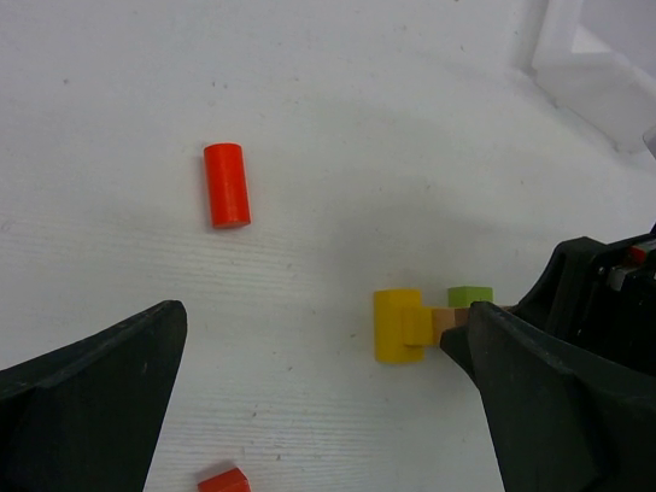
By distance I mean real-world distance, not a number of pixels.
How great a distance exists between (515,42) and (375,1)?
0.15 metres

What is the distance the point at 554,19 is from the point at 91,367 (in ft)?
1.54

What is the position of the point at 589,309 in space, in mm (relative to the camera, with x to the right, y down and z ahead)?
(118, 29, 205)

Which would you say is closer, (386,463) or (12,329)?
(12,329)

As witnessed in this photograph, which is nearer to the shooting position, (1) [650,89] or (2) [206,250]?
(2) [206,250]

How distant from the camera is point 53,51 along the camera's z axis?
28.4 cm

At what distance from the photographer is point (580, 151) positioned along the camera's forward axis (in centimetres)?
45.1

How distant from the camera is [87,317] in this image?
0.881 feet

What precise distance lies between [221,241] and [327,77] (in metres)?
0.15

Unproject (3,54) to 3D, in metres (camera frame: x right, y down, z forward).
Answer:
(-0.183, -0.108, 0.273)

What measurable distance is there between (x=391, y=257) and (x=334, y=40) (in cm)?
17.1

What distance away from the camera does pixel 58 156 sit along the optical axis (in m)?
0.28

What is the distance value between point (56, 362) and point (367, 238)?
26.5cm

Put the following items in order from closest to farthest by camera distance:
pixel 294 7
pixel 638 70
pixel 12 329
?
1. pixel 12 329
2. pixel 294 7
3. pixel 638 70

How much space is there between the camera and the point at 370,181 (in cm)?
35.4

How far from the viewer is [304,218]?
0.33 meters

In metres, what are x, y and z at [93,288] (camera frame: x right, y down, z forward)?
(-0.134, 0.025, 0.272)

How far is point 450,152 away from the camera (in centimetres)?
38.8

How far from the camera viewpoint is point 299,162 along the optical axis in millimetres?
334

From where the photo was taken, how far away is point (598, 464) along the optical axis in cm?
7.2

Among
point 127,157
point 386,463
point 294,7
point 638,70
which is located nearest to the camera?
point 127,157

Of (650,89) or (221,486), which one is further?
(650,89)

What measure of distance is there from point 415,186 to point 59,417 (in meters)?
0.32
